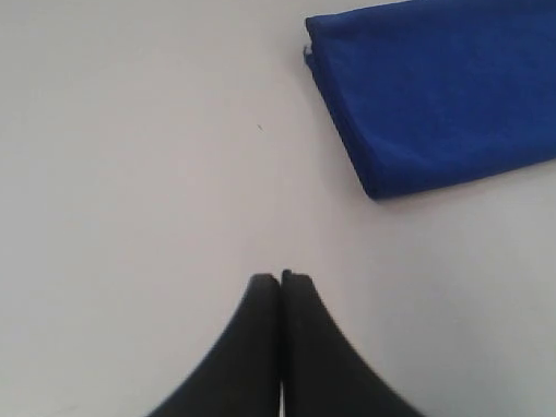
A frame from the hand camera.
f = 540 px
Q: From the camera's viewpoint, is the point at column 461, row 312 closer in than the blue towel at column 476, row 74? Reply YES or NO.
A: YES.
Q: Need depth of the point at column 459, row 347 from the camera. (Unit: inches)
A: 13.7
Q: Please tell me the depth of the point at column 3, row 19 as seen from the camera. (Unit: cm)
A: 44.8
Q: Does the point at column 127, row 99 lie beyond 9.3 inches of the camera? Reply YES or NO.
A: YES.
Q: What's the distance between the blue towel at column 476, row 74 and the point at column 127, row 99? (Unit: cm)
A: 28.0
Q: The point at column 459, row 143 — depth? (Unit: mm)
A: 399
